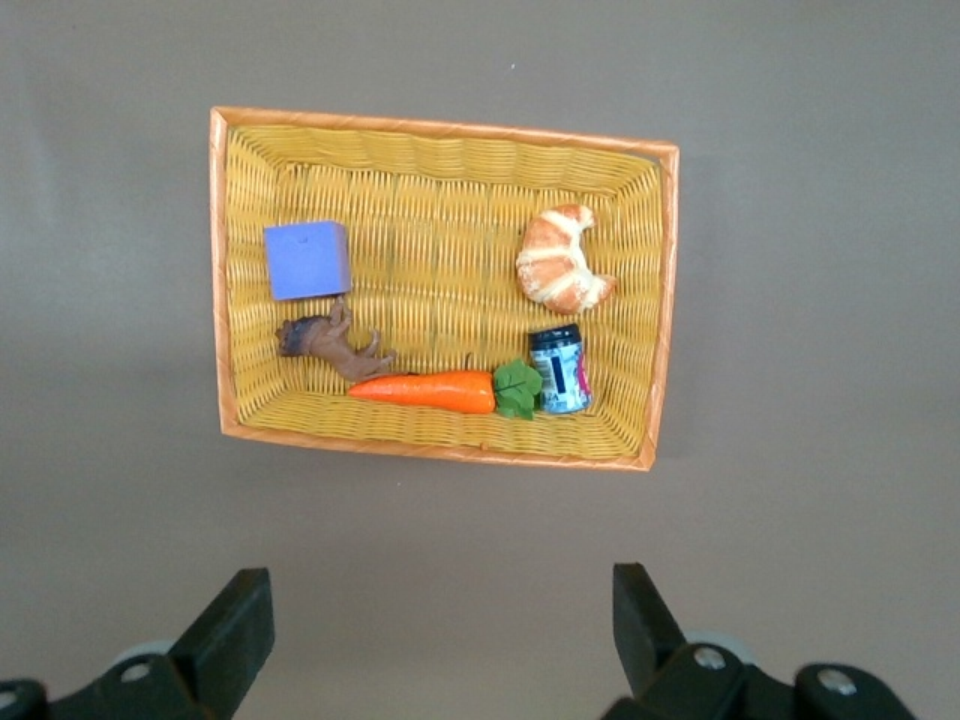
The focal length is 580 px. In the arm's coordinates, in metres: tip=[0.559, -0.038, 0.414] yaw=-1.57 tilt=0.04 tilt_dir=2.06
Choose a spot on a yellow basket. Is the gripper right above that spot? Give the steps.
Yellow basket: at (435, 201)
Going straight down, the gripper lands at: (484, 366)
Offset right in the image ~ -0.045 m
Offset up in the image ~ 0.157 m
Image right, in the arm's axes = (cos(yaw), sin(yaw)) = (cos(-1.57), sin(-1.57)) = (0.001, -1.000)
Image up, in the arm's axes = (-sin(yaw), cos(yaw)) = (1.000, 0.001)
Move = offset right * image right + offset up * image up = -0.045 * (0.001, -1.000) + 0.157 * (1.000, 0.001) = (0.157, 0.045) m
Target = tip + move = (0.559, -0.038) + (0.157, 0.045) = (0.716, 0.007) m
Distance to move = sqrt(0.157**2 + 0.045**2) = 0.163 m
Lined up (within 0.02 m)? 0.163 >= 0.02, so no
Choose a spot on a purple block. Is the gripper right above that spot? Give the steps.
Purple block: at (308, 261)
Going straight down, the gripper lands at: (484, 366)
Offset right in the image ~ -0.149 m
Offset up in the image ~ 0.100 m
Image right, in the arm's axes = (cos(yaw), sin(yaw)) = (cos(-1.57), sin(-1.57)) = (0.001, -1.000)
Image up, in the arm's axes = (-sin(yaw), cos(yaw)) = (1.000, 0.001)
Move = offset right * image right + offset up * image up = -0.149 * (0.001, -1.000) + 0.100 * (1.000, 0.001) = (0.100, 0.149) m
Target = tip + move = (0.559, -0.038) + (0.100, 0.149) = (0.659, 0.111) m
Distance to move = sqrt(0.100**2 + 0.149**2) = 0.179 m
Lined up (within 0.02 m)? 0.179 >= 0.02, so no
